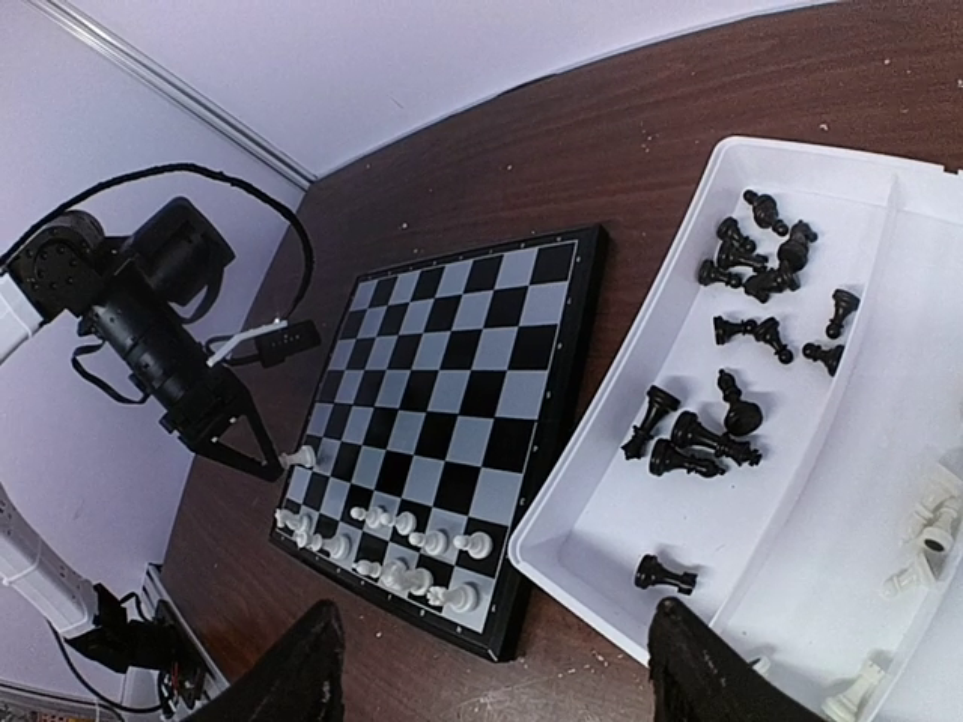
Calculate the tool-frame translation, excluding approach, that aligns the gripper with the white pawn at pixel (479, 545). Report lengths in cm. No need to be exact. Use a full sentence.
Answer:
In gripper coordinates, pointing the fingers straight at the white pawn at pixel (479, 545) calls for a shift of 1cm left and 12cm down.
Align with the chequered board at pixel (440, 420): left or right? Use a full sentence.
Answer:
The chequered board at pixel (440, 420) lies to the gripper's left.
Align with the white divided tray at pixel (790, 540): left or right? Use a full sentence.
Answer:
The white divided tray at pixel (790, 540) lies to the gripper's right.
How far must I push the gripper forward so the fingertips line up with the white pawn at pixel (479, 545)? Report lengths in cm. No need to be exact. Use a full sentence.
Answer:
Moving straight along its axis, the tool tip reaches the level of the white pawn at pixel (479, 545) after 15cm.
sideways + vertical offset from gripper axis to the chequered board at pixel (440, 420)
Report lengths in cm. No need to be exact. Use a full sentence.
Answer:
The sideways and vertical offset from the gripper's axis to the chequered board at pixel (440, 420) is 4cm left and 9cm down.
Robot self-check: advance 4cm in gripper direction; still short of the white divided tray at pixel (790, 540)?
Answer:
yes
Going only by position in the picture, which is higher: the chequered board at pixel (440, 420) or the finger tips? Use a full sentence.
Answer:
In the picture, the chequered board at pixel (440, 420) appears higher than the finger tips.
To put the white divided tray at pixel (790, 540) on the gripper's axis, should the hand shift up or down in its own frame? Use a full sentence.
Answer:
In the gripper frame, pointing straight at the white divided tray at pixel (790, 540) requires the gripper to move down.
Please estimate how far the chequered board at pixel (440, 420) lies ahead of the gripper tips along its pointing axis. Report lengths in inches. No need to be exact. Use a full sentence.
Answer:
The along-axis distance from the fingertips to the chequered board at pixel (440, 420) works out to 9in.
